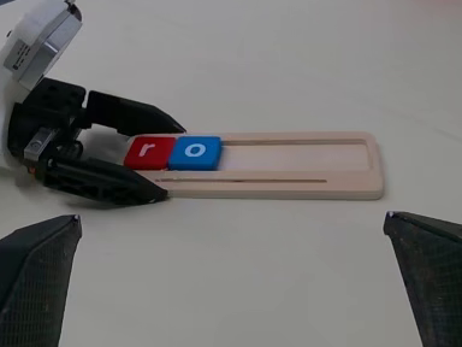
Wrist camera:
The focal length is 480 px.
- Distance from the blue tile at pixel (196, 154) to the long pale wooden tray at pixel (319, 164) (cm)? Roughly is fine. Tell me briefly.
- About 8 cm apart.
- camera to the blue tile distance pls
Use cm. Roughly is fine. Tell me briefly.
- Somewhere near 31 cm.
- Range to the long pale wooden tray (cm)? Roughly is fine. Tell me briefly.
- Roughly 30 cm.
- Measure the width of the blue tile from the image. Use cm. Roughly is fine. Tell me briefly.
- That'd be about 3 cm.
